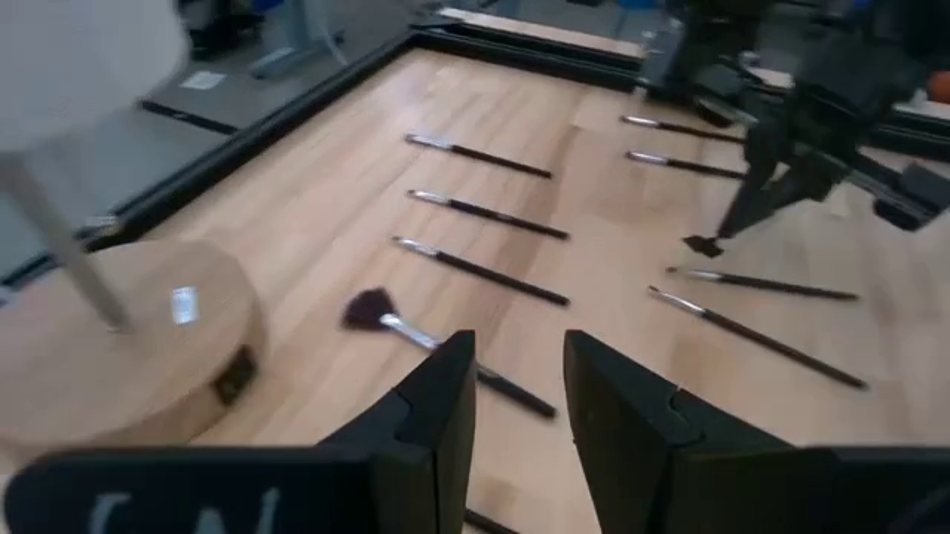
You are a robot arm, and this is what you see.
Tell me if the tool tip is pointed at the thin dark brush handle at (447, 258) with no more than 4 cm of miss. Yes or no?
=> no
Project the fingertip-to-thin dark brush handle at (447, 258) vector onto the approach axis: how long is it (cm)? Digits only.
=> 24.0
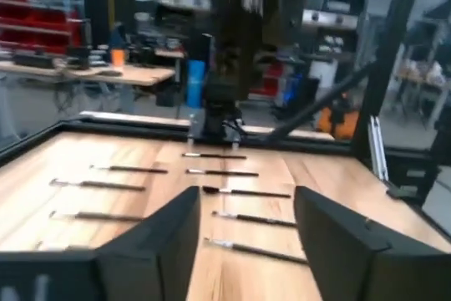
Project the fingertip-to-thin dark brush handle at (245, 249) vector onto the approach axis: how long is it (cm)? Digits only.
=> 17.8
